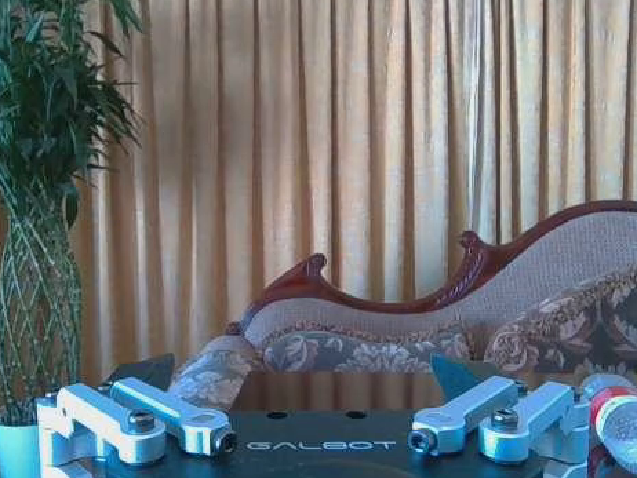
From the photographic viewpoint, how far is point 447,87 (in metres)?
2.526

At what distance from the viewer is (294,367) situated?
1.719m

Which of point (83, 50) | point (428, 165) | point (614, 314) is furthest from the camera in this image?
point (428, 165)

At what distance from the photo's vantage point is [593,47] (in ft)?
8.405

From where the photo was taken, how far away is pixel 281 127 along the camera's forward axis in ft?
8.373

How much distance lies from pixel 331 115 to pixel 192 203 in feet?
2.558

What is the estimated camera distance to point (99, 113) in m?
1.945

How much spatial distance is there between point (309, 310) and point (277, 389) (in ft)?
3.840

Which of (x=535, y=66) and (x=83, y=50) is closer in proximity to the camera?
(x=83, y=50)

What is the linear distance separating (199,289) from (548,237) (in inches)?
60.94

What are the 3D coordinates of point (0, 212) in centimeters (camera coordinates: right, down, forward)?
(-152.3, -12.5, 248.6)

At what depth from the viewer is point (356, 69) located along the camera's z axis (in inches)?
99.51

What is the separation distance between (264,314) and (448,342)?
65.5cm

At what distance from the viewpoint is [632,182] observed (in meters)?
2.597

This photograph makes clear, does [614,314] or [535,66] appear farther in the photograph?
[535,66]

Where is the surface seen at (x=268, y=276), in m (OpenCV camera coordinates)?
(-0.243, 0.178, 2.589)

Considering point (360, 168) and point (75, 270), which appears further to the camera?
point (360, 168)

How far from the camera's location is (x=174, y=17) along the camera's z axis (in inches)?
99.21

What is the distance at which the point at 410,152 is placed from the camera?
8.380 ft

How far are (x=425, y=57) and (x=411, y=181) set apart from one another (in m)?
0.569

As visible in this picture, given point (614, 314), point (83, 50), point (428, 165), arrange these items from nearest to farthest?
point (614, 314)
point (83, 50)
point (428, 165)

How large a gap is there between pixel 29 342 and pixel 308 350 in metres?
1.007

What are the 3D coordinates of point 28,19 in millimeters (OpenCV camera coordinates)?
(-1067, -807, 1910)
